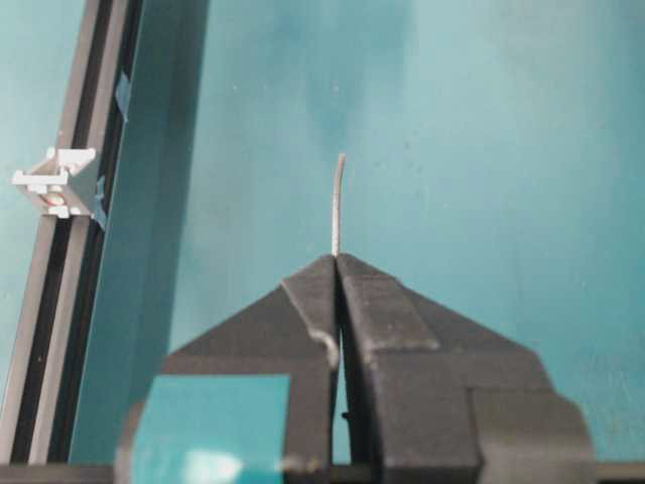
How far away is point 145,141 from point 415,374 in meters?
0.254

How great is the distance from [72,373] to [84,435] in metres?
0.034

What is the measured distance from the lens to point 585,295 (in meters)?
0.283

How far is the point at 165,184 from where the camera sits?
299mm

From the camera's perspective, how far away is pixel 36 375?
0.235m

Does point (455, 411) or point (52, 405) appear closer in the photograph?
point (455, 411)

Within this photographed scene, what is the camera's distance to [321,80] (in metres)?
0.320

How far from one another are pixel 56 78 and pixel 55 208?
102mm

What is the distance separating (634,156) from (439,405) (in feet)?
0.909

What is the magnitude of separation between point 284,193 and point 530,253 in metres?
0.113

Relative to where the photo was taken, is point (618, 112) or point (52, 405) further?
point (618, 112)

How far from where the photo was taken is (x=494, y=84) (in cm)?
32.1

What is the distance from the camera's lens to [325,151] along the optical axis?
1.004ft

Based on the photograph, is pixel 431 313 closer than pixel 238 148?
Yes

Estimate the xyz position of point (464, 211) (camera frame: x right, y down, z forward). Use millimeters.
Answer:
(66, -18, 296)

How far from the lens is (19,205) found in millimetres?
294

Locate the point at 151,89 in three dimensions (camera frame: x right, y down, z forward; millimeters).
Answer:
(-81, -79, 317)

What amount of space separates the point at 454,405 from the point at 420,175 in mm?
237

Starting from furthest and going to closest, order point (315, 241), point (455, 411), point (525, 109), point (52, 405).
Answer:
point (525, 109)
point (315, 241)
point (52, 405)
point (455, 411)

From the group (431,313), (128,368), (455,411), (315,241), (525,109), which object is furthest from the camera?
(525,109)

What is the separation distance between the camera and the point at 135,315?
0.908 ft

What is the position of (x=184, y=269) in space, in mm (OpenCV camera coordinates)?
(-58, 8, 284)

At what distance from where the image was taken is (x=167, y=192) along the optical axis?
297 millimetres
